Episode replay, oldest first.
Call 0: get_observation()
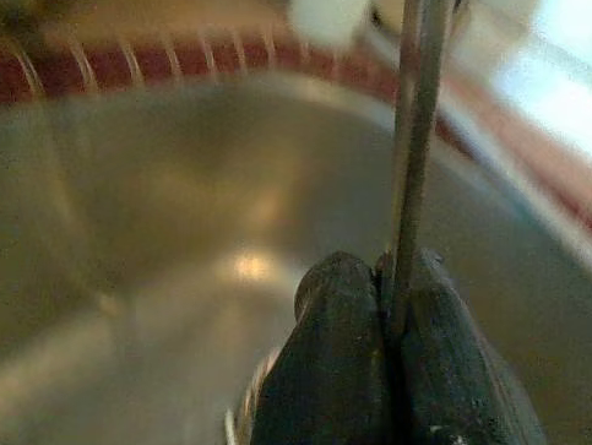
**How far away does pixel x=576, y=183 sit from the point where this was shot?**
around 255 mm

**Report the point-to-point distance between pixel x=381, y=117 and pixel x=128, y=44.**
around 127 mm

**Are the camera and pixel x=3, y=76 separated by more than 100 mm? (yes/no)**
yes

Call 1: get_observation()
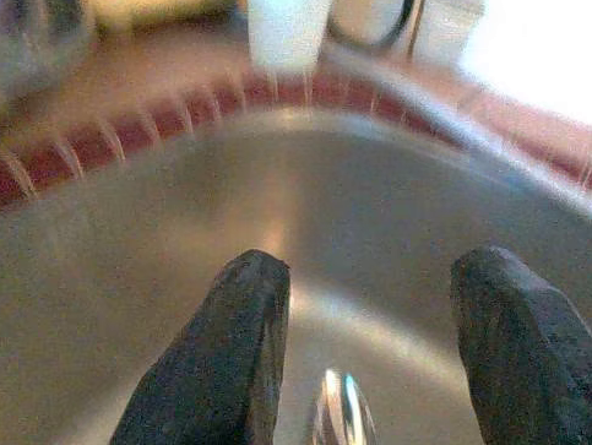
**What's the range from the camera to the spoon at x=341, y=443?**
around 268 mm

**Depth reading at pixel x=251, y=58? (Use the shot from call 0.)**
around 244 mm

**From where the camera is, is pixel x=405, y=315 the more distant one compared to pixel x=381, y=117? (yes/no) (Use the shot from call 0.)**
no

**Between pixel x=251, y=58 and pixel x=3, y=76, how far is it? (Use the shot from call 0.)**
around 111 mm

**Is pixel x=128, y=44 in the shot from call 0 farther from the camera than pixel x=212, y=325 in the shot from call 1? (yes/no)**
yes

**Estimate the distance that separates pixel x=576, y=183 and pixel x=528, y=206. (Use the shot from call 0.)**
around 49 mm

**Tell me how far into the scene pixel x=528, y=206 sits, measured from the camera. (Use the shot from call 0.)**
around 229 mm

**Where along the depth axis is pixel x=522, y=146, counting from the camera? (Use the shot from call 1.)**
around 242 mm

